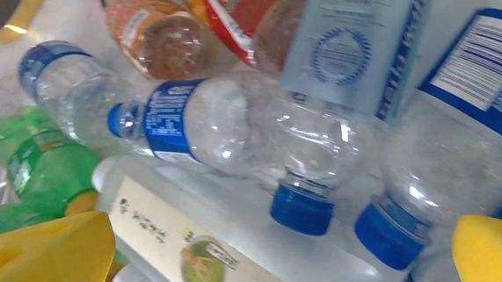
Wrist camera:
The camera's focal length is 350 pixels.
Q: If this scene were split into depth-ordered layers for compositing, would the layer for the white cap at x=106, y=165 sit below the layer for the bottle at x=477, y=131?
A: yes
Q: The arm sets a ruler down so it separates the bottle at x=477, y=131 from the white cap at x=106, y=165. Which side of the ruler is the bottle at x=477, y=131 on in the image, left or right?
A: right
Q: If a hook dragged the white cap at x=106, y=165 horizontally until it reached the nearer side edge of the picture, would it move right or left?
A: left
Q: Is the bottle at x=477, y=131 neither left of the centre nor in the exact middle of the photo?
A: yes
